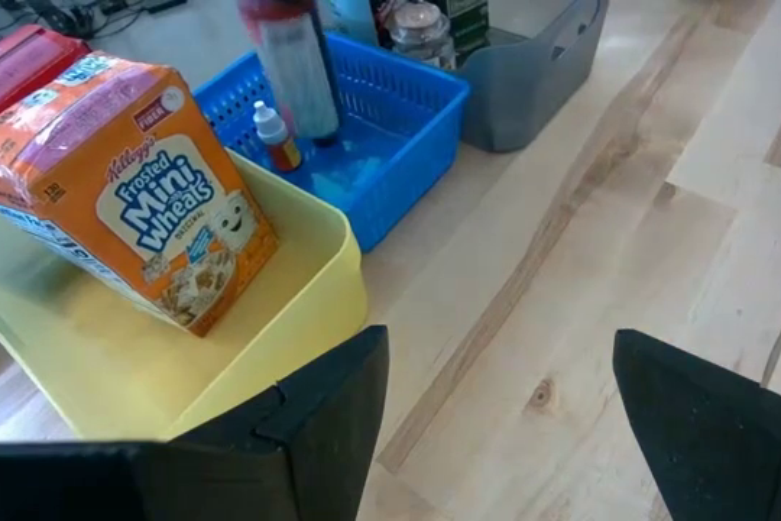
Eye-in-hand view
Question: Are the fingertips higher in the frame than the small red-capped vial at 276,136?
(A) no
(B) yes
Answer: (A) no

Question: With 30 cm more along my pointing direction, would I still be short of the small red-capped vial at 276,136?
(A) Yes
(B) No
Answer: (B) No

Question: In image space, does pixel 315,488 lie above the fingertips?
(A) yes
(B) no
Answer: (B) no

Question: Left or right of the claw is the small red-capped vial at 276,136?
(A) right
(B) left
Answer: (B) left

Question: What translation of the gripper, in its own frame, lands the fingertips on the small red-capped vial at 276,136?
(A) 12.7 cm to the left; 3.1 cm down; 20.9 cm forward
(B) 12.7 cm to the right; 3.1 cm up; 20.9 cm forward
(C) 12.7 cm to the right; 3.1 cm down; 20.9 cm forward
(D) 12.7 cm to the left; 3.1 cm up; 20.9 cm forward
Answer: (D) 12.7 cm to the left; 3.1 cm up; 20.9 cm forward

